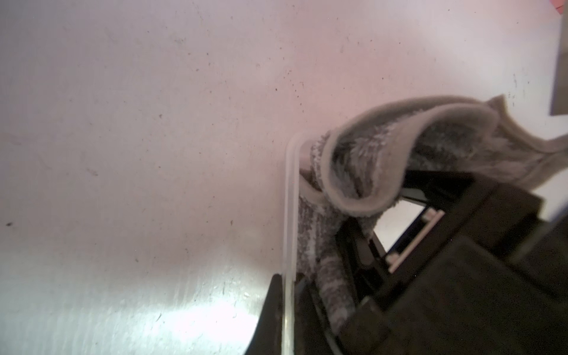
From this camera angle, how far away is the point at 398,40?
6.94 inches

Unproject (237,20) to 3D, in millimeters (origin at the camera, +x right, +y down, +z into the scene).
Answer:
(-29, -89, 122)

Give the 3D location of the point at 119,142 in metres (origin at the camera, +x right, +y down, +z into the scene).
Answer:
(-0.083, -0.015, 0.099)

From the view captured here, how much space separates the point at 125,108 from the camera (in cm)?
10.0

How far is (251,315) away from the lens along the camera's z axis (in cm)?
12.6

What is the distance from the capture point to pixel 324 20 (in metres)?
0.15

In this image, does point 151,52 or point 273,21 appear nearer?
point 151,52

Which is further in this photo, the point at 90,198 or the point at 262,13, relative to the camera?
the point at 262,13

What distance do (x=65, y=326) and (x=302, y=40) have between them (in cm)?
19.7

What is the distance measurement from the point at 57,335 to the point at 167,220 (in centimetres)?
6.4

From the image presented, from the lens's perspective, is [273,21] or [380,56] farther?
[380,56]

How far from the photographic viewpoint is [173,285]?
109 millimetres

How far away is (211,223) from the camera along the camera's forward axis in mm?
116

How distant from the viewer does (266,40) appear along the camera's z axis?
0.13 metres

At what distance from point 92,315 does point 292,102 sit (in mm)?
153

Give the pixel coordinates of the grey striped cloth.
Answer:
[368, 153]

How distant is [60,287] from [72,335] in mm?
22

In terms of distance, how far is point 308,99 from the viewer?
0.460ft
